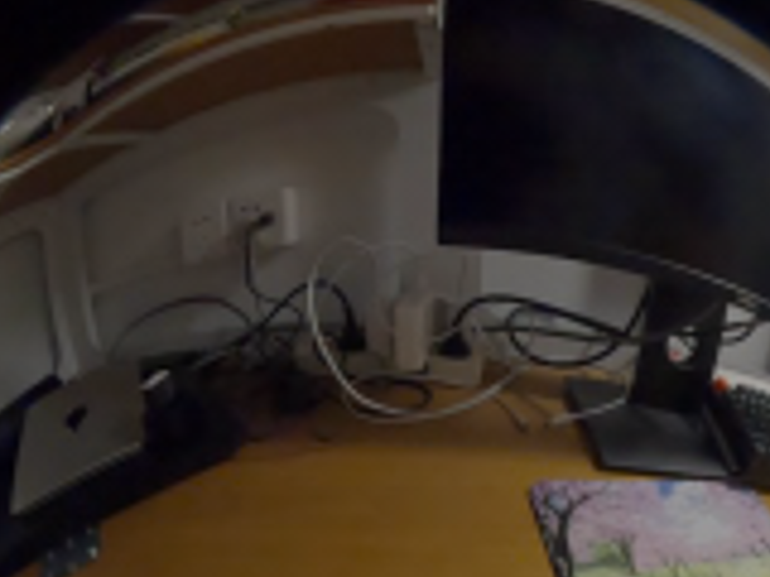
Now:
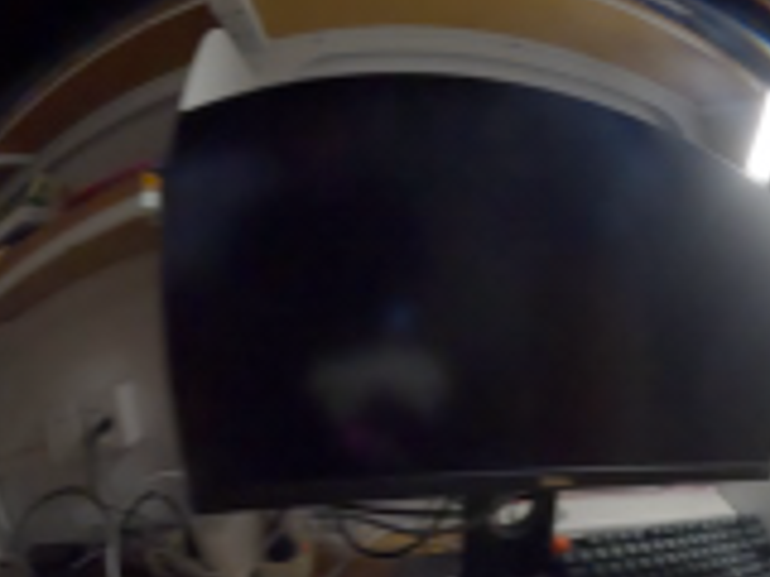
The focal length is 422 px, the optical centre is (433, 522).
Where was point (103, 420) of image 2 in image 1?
[262, 216]
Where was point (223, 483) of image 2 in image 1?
[485, 220]
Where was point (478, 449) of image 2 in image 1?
[701, 256]
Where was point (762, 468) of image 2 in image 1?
out of view
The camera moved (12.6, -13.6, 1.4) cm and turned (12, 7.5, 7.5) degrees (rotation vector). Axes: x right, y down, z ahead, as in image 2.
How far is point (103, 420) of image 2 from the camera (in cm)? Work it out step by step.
Same point in image 1: (262, 216)
Lens distortion: too large to triangulate
Estimated depth: about 41.6 cm
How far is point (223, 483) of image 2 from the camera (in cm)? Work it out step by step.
Same point in image 1: (485, 220)
Lens distortion: too large to triangulate
Estimated depth: about 27.3 cm
